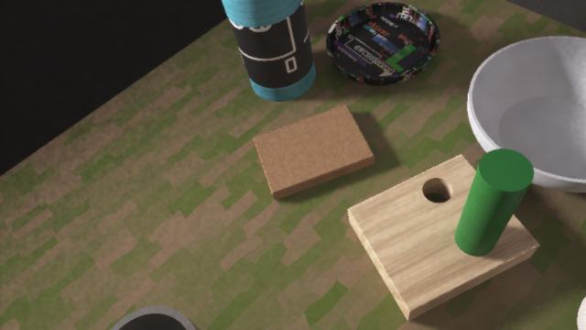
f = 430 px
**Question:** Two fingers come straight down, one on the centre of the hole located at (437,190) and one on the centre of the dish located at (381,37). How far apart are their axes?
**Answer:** Approx. 139 mm.

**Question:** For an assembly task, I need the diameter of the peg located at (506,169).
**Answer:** Approx. 20 mm.

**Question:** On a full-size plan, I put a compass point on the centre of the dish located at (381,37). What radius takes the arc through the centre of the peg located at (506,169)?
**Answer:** Approx. 171 mm.

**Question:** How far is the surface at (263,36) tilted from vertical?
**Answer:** Approx. 0°.

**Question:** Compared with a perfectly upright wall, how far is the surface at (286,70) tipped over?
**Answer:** Approx. 0°.

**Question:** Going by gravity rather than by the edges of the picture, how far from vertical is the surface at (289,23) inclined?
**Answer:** Approx. 0°.

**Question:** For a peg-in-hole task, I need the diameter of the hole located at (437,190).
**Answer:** Approx. 17 mm.

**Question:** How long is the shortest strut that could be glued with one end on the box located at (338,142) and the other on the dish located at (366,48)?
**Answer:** Approx. 23 mm.

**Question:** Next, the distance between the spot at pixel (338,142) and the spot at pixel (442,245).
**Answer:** Approx. 95 mm.

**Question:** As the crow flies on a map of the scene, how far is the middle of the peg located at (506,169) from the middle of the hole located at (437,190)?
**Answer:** Approx. 34 mm.

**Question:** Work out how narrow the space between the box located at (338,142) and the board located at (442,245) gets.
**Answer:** Approx. 29 mm.

